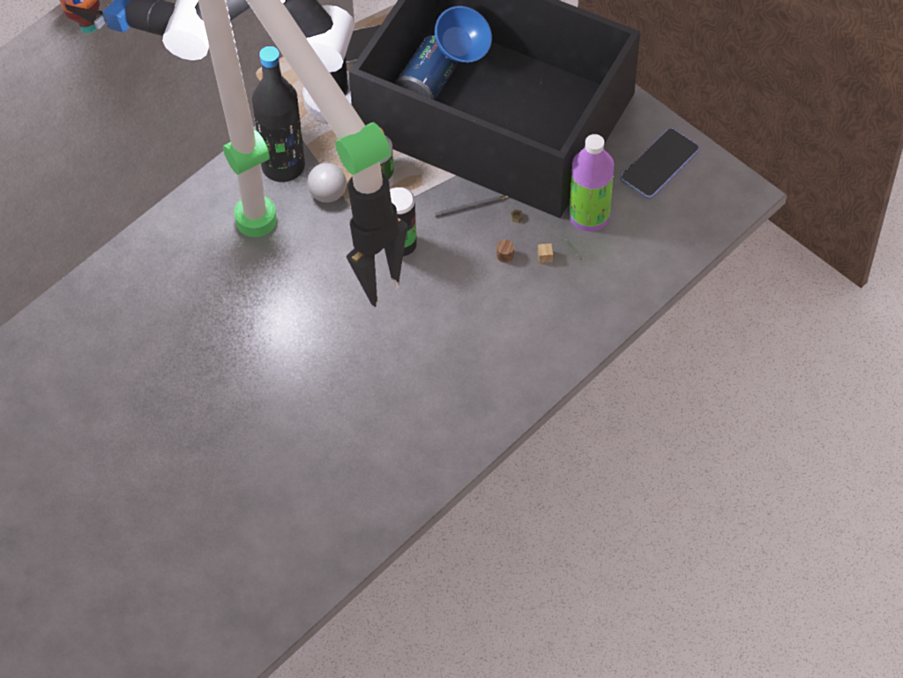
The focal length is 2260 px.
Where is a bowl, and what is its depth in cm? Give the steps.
Location: (463, 34)
Endpoints: (435, 34), (490, 34)
Apparent span = 490 - 435 = 55 px
Physical span ≈ 9.7 cm
Distance from the camera = focal length * physical span / apparent span = 2260 * 9.7 / 55 = 398.6 cm
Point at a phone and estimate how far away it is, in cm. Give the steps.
Location: (660, 163)
Endpoints: (646, 149), (673, 176)
Apparent span = sqrt((673 - 646)^2 + (176 - 149)^2) = 38 px
Physical span ≈ 6.8 cm
Distance from the camera = focal length * physical span / apparent span = 2260 * 6.8 / 38 = 404.4 cm
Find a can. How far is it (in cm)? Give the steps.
Location: (427, 70)
Endpoints: (414, 91), (441, 51)
Apparent span = sqrt((441 - 414)^2 + (91 - 51)^2) = 48 px
Physical span ≈ 8.8 cm
Distance from the camera = focal length * physical span / apparent span = 2260 * 8.8 / 48 = 414.3 cm
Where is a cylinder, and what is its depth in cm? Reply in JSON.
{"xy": [504, 251], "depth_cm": 377.0}
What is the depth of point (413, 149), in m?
3.884
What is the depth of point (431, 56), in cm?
392.4
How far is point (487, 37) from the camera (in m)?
3.934
